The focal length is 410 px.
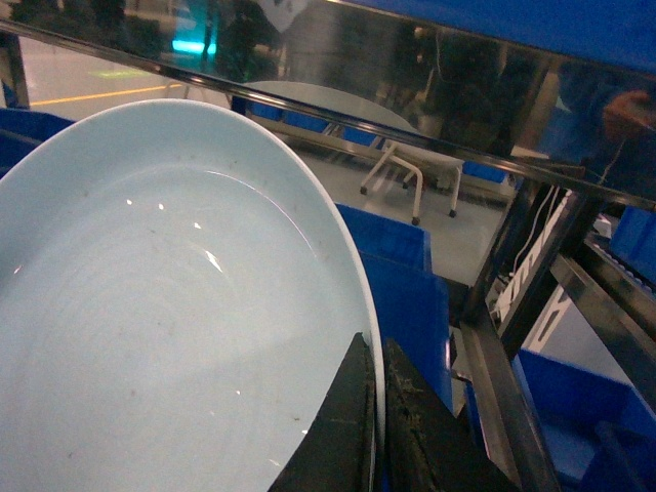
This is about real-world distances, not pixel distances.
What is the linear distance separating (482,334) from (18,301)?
0.90 metres

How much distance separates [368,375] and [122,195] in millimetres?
114

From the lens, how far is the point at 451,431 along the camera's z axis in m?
0.07

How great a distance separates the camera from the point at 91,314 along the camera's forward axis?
0.14 m

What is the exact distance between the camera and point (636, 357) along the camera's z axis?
0.56m

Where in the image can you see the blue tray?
[412, 308]

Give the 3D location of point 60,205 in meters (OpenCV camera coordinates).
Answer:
(-0.100, -0.018, 0.149)

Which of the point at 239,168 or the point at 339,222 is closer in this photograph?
the point at 339,222

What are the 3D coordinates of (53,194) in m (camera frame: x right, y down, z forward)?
(-0.101, -0.021, 0.147)

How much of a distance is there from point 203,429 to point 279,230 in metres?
0.06

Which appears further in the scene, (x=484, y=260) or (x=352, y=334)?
(x=484, y=260)

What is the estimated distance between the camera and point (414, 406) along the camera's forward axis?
2.91 inches

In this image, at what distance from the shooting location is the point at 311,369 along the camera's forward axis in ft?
0.36

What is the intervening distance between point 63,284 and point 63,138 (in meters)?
0.05

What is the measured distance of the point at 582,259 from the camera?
32.77 inches

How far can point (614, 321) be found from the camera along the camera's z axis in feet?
2.08

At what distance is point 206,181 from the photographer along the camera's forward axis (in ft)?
0.44

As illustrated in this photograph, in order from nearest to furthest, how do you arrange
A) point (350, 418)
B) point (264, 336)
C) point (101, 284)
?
1. point (350, 418)
2. point (264, 336)
3. point (101, 284)
